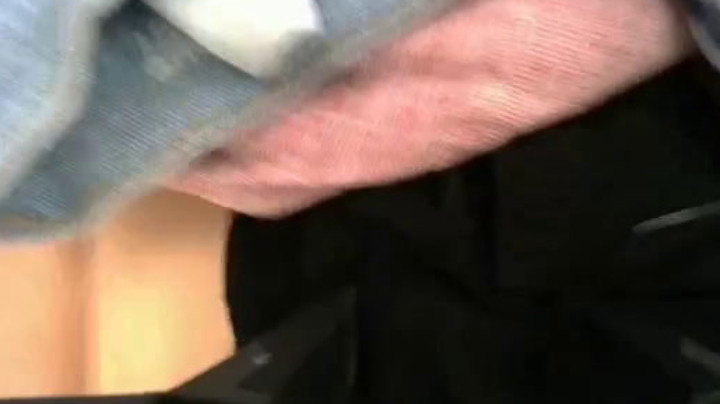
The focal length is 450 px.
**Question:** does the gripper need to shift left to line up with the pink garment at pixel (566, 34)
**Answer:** no

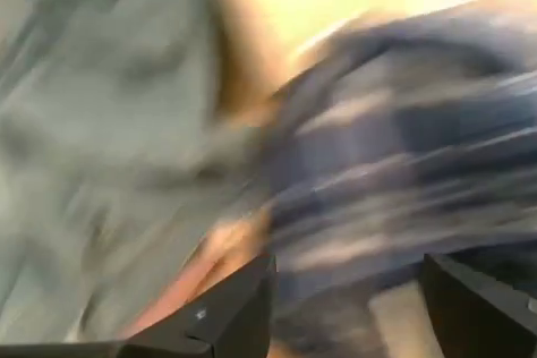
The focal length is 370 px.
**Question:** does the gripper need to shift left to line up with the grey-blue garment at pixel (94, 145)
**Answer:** yes

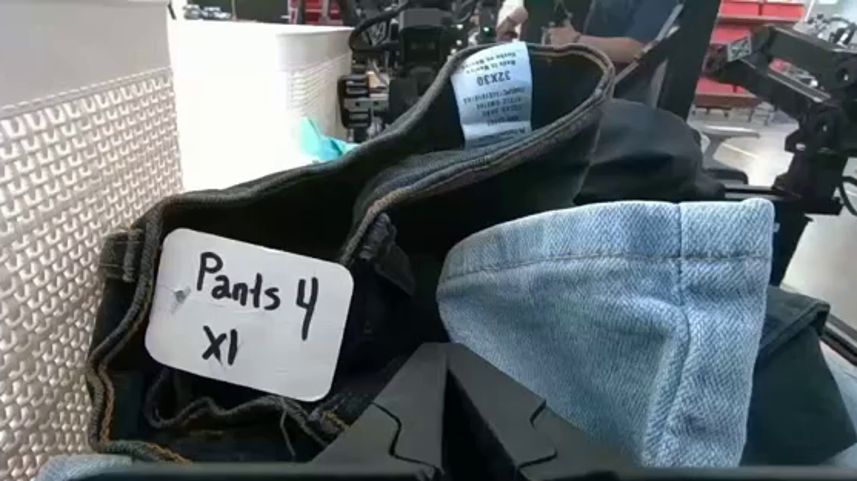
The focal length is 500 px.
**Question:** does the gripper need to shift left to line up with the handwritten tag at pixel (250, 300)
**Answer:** yes

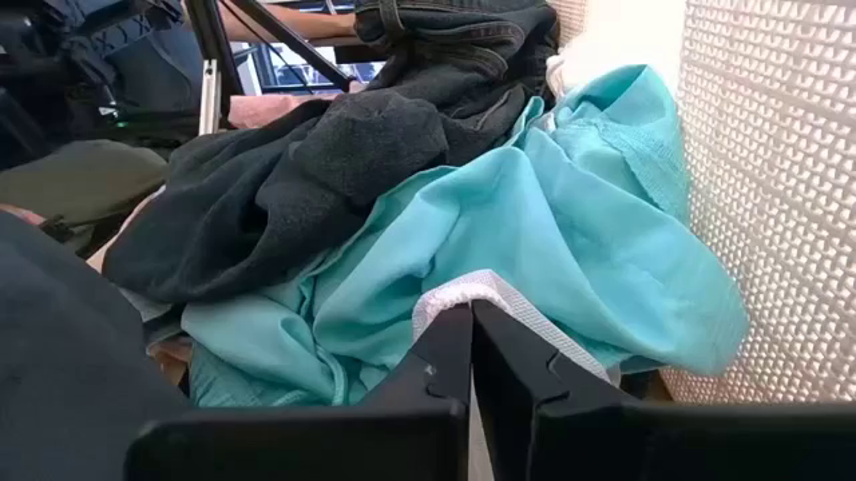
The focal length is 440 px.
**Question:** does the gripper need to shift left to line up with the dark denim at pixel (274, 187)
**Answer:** yes

